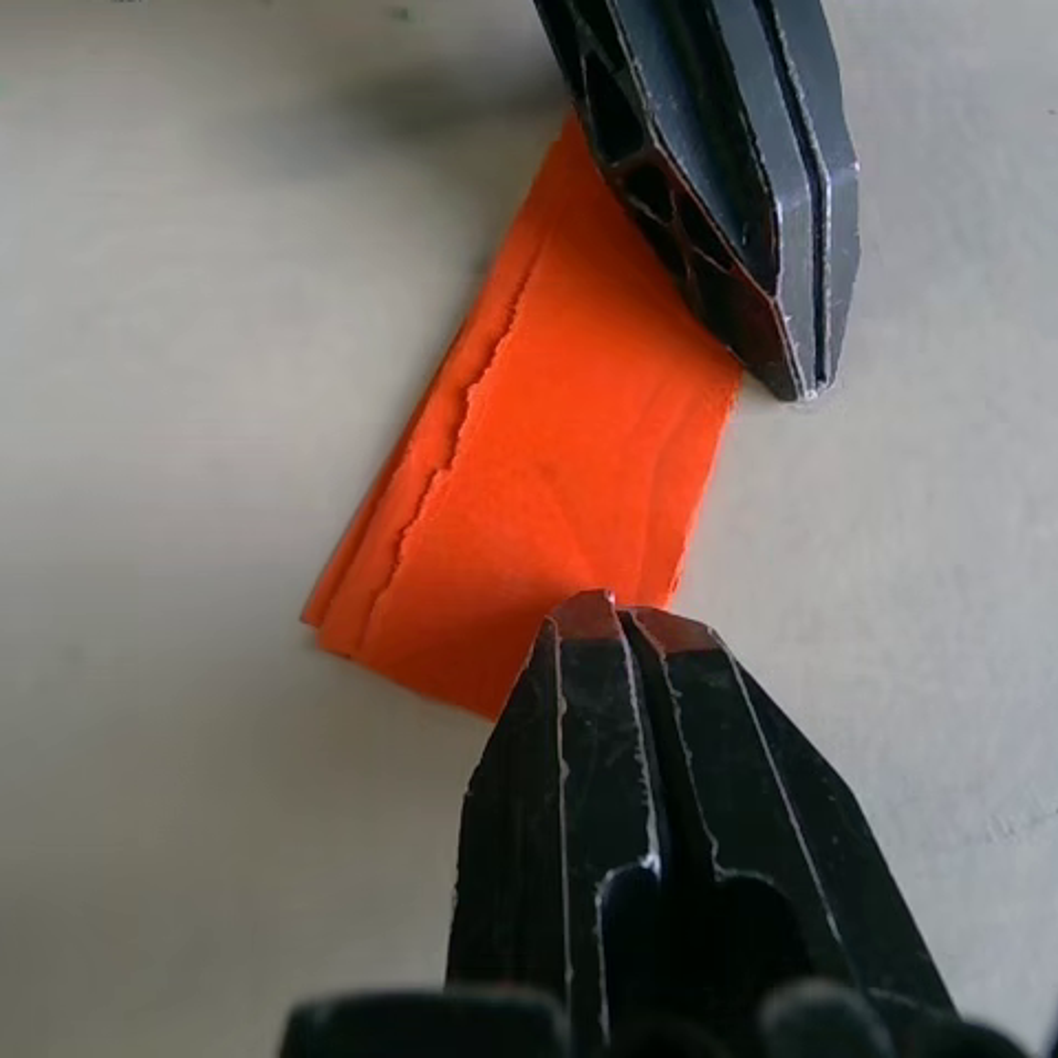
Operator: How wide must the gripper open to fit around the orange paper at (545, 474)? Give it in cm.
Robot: 3.9 centimetres
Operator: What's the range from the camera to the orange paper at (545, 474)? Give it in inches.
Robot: 4.5 inches
